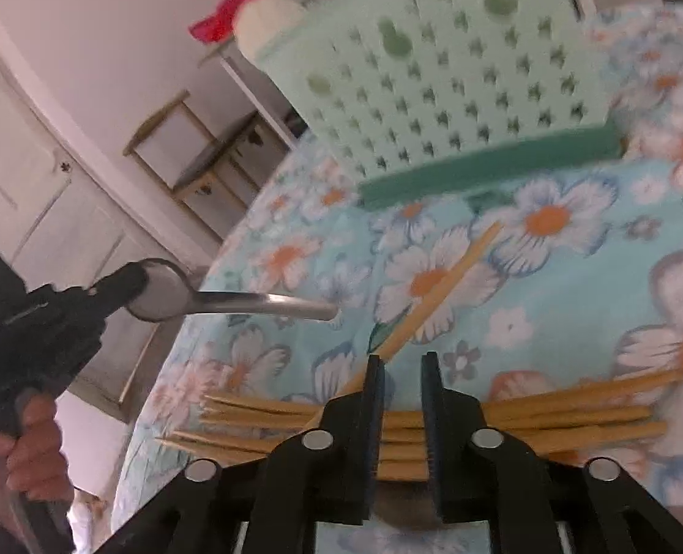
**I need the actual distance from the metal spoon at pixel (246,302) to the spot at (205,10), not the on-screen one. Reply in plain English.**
Roughly 2020 millimetres.

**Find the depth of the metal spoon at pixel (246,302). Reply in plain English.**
It's roughly 228 millimetres from the lens.

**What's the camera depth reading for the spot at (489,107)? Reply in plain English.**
About 178 millimetres from the camera.

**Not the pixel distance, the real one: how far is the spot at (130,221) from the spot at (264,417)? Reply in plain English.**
Best guess: 1733 millimetres.

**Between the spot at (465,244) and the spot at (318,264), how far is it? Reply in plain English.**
About 116 millimetres, straight-line.

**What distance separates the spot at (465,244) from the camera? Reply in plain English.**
194 millimetres from the camera.

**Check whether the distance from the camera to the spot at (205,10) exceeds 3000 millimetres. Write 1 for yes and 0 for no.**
0

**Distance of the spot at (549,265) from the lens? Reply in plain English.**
Around 153 millimetres.

